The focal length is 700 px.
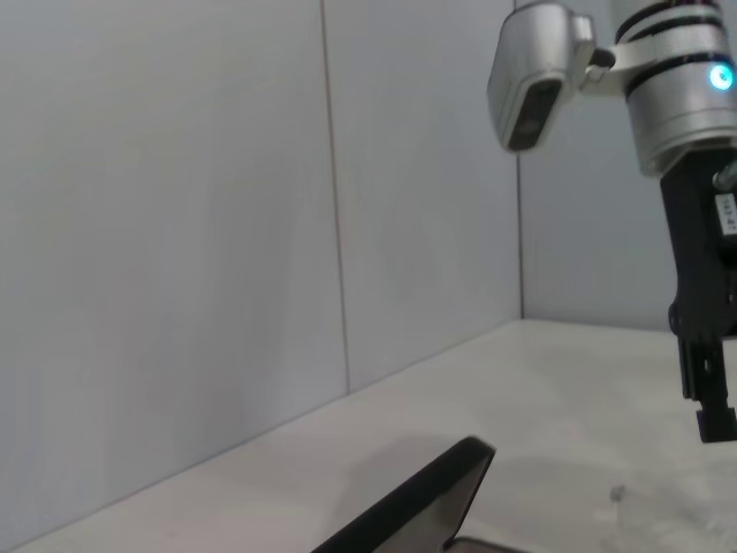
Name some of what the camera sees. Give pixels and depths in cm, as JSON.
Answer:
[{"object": "white wall", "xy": [232, 230], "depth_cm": 59.1}]

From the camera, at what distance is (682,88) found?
0.377 meters

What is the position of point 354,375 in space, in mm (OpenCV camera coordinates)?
(-7, 100, 731)

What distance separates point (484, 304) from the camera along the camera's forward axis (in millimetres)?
935

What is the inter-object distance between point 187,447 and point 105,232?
18.7 centimetres

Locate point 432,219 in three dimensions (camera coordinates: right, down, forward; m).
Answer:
(0.084, -0.071, 0.826)

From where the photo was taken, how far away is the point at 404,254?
789 mm

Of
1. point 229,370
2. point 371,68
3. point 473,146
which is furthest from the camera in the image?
point 473,146

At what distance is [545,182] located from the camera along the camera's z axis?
0.963 metres

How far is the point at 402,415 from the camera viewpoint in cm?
65.9

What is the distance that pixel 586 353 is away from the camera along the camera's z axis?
82.4 cm

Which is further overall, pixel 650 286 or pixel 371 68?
pixel 650 286

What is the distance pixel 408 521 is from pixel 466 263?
1.972ft

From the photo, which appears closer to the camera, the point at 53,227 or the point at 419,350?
the point at 53,227

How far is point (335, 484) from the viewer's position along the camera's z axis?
52.6 centimetres

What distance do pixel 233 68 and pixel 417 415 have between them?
0.348 metres

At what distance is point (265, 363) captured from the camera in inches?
24.87

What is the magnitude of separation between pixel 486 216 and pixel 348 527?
0.670m
